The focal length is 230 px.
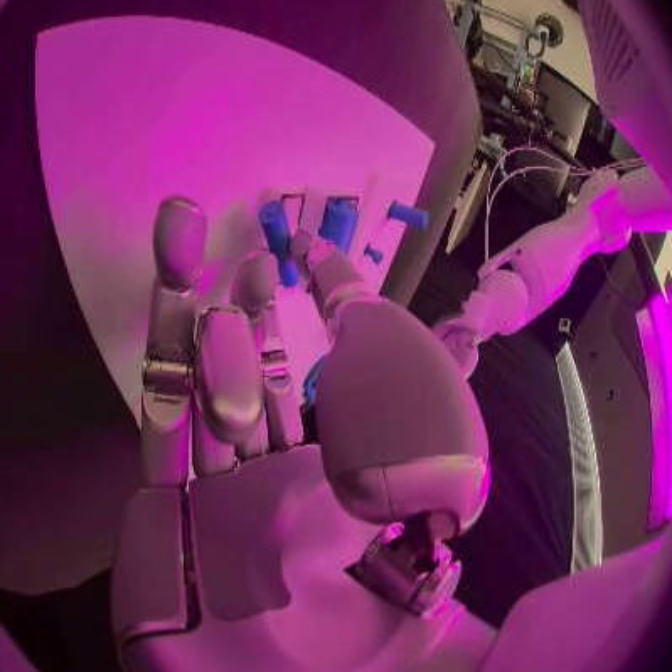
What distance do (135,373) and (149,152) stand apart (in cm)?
10.6

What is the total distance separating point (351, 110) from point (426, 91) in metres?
0.142

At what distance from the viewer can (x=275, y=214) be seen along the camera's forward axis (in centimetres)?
11.4

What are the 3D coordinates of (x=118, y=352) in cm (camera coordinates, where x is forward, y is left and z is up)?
(9.0, 12.2, -1.0)

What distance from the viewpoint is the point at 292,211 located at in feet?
0.430

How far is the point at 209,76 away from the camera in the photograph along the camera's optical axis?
0.060 metres

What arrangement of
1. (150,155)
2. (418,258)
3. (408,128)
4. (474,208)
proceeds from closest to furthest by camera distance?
1. (150,155)
2. (408,128)
3. (418,258)
4. (474,208)

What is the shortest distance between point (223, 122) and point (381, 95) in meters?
0.137

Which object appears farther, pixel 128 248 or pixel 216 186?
pixel 216 186

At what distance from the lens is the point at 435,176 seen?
1.094 ft

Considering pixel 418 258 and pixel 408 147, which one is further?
pixel 418 258

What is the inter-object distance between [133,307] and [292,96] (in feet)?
0.419

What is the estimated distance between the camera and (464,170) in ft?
1.616

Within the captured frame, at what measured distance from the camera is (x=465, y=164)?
47.8 cm

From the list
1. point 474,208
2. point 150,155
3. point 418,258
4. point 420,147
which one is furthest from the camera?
point 474,208

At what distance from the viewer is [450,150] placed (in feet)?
1.116

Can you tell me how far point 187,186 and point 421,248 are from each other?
1.702 feet

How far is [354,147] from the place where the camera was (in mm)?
154

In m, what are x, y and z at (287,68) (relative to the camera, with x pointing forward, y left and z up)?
(0.083, 0.022, 0.112)

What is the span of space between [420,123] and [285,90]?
199mm

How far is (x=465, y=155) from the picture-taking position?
441 mm

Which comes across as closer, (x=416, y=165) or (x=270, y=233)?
(x=270, y=233)

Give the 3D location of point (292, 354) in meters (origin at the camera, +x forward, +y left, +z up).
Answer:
(0.259, 0.050, -0.018)
